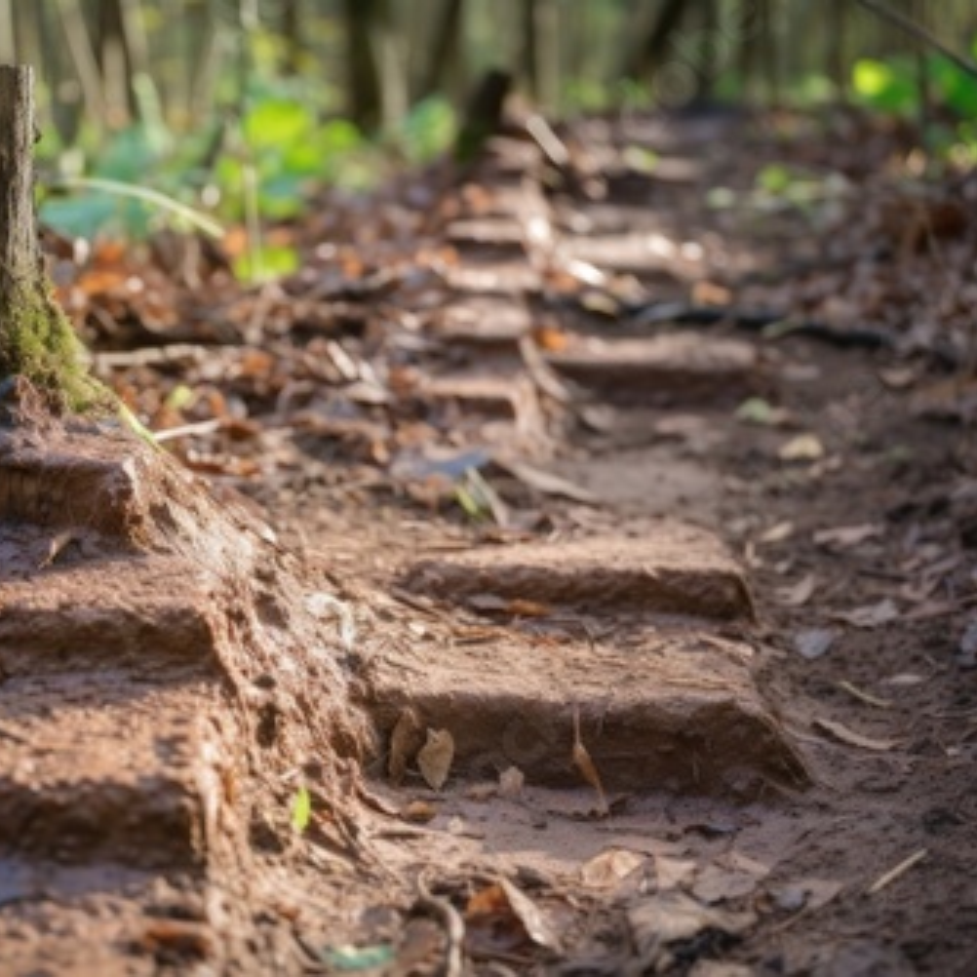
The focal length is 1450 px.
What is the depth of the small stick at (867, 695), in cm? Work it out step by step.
Edges: (836, 682), (890, 707)
True span ≈ 12.1 cm
Span in pixels = sqrt((890 - 836)^2 + (707 - 682)^2) = 60 px
Distance = focal length * true span / span in pixels = 1450 * 12.1 / 60 = 292.4 cm
